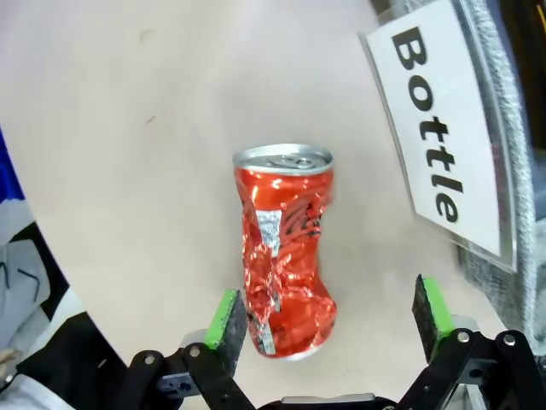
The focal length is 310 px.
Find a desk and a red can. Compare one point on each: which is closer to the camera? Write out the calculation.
Desk: pixel (129, 129), depth: about 18.8 cm
Red can: pixel (287, 255), depth: about 16.0 cm
Compare the depths: 16.0 < 18.8
Answer: red can
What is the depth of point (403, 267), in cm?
19.5
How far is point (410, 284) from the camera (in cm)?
19.8
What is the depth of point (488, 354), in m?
0.077
